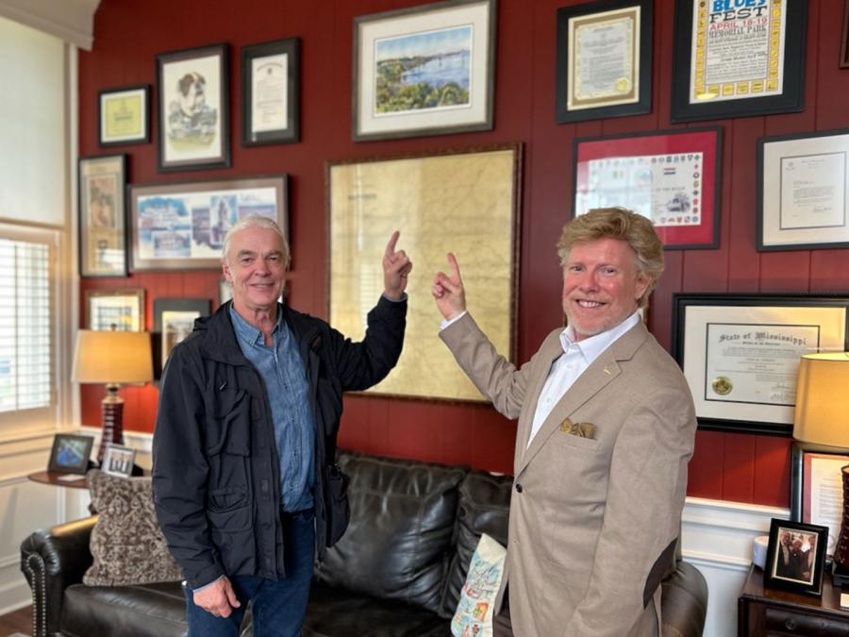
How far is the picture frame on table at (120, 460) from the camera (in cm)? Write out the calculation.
Edge pixels: (103, 456), (134, 464)
Physical size ≈ 16.6 cm
Size in the image = sqrt((134 - 103)^2 + (464 - 456)^2) = 32 px
Focal length ≈ 670 px
Depth = focal length * physical size / size in the image = 670 * 16.6 / 32 = 347.6 cm
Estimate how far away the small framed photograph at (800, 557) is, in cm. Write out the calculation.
Edge pixels: (799, 522), (790, 591)
Physical size ≈ 22.9 cm
Size in the image = sqrt((799 - 790)^2 + (591 - 522)^2) = 70 px
Depth = focal length * physical size / size in the image = 670 * 22.9 / 70 = 219.2 cm
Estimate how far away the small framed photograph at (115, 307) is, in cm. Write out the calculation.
Edge pixels: (86, 310), (144, 310)
Physical size ≈ 35.0 cm
Size in the image = 144 - 86 = 58 px
Depth = focal length * physical size / size in the image = 670 * 35.0 / 58 = 404.3 cm
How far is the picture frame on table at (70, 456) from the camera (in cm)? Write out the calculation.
Edge pixels: (73, 433), (67, 474)
Physical size ≈ 22.6 cm
Size in the image = sqrt((73 - 67)^2 + (474 - 433)^2) = 41 px
Depth = focal length * physical size / size in the image = 670 * 22.6 / 41 = 369.3 cm
